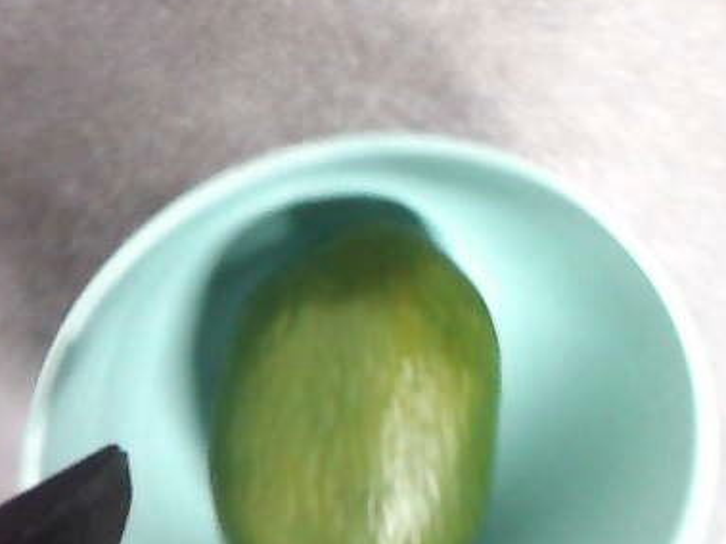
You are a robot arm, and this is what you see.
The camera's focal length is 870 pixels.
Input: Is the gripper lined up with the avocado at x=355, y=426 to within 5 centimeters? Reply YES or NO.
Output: YES
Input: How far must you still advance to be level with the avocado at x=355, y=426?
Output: 0.034 meters forward.
